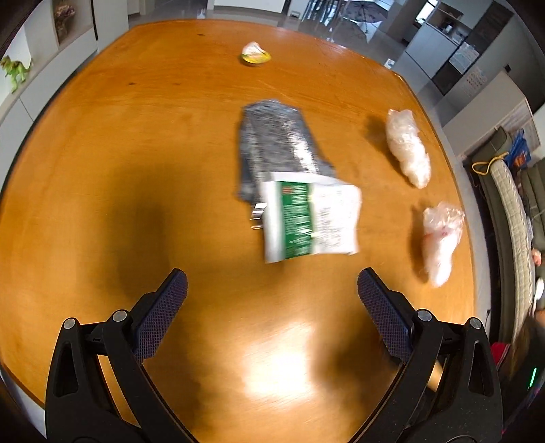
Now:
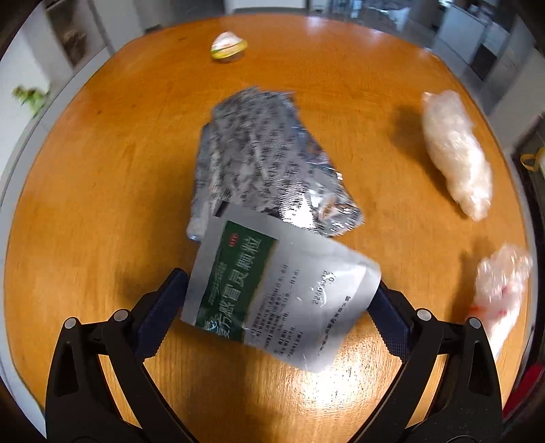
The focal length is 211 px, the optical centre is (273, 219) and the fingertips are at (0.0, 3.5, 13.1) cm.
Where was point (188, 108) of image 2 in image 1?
[233, 96]
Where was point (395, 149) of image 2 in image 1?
[367, 142]
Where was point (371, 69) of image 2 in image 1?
[353, 87]
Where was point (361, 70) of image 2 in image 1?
[346, 87]
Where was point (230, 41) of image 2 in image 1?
[255, 50]
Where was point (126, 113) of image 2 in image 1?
[169, 89]
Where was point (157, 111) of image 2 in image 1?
[204, 93]
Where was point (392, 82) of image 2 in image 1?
[367, 98]
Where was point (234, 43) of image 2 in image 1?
[258, 53]
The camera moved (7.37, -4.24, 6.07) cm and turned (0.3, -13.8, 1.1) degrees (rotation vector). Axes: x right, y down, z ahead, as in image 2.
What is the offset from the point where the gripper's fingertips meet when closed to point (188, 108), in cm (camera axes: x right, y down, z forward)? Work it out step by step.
In image 1: (233, 96)
Lens distortion: too large to triangulate
Depth by eye ≈ 15.0 cm
Right of the camera ≈ -7.2 cm
Down from the camera ≈ -9.4 cm
Offset = (right, down, depth) − fingertips = (-7.2, -9.4, 15.0) − (0.0, 3.5, 13.1) = (-7.2, -12.9, 1.9) cm
Between the fingers? no
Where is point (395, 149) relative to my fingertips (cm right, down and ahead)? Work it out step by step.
In image 1: (367, 142)
Lens distortion: large, but it has little effect on this depth
Corrected for the turn = (367, 142) rotated by (-0.3, 13.8, -1.1) degrees = (435, 129)
Parallax in x = 435 − 395 = 40 px
Pixels from centre = 435 − 273 = 162 px
Depth = (focal length × move right − pixels from centre × move ahead) ÷ parallax = (211 × 7.37 − 162 × 6.07) ÷ 40 = (1555.07 − 983.34) ÷ 40 = 571.73 ÷ 40 = 14.3 cm
Right of the camera ≈ 9.8 cm
Down from the camera ≈ -5.7 cm
Offset = (right, down, depth) − fingertips = (9.8, -5.7, 14.3) − (0.0, 3.5, 13.1) = (9.8, -9.2, 1.2) cm
Between the fingers? no
